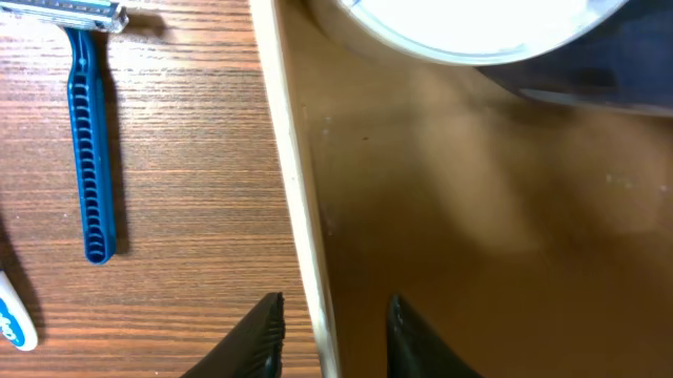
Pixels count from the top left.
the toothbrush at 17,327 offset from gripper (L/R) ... 16.1 centimeters to the left
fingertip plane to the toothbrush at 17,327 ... 5.2 centimeters
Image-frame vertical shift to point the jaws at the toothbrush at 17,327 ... Down
